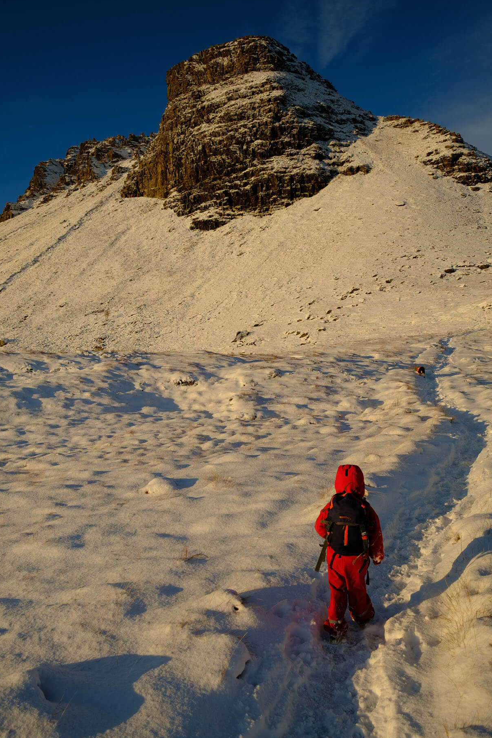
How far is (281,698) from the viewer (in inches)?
96.8

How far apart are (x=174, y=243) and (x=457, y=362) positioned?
35.8 metres

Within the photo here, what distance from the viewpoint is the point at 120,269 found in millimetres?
37754

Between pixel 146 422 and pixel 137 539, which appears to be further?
pixel 146 422

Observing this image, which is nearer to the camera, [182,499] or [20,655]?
[20,655]

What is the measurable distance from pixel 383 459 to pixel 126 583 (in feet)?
12.5

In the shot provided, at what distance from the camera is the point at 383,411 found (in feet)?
25.6

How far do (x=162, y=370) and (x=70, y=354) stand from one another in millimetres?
3835

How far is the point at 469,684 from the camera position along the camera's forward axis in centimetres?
219

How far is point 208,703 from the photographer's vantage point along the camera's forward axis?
223 centimetres

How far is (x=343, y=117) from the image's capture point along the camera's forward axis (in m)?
47.9

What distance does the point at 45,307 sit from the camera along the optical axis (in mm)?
34002

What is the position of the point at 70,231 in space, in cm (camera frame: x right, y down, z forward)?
(-2424, -1907, 4673)

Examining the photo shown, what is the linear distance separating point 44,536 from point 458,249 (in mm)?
29976

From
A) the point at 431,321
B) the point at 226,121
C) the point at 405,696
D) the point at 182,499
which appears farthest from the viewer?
the point at 226,121

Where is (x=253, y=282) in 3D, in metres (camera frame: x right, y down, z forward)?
(0.60, -7.53, 29.42)

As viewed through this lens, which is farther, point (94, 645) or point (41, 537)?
point (41, 537)

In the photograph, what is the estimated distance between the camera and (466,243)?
2597 centimetres

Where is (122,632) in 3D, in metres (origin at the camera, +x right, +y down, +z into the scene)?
(-0.98, 2.09, 2.75)

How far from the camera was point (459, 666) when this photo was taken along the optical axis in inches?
93.9

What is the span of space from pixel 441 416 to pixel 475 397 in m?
1.80

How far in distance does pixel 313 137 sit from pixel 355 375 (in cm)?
4449

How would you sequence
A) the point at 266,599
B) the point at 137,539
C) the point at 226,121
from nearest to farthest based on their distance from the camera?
the point at 266,599, the point at 137,539, the point at 226,121
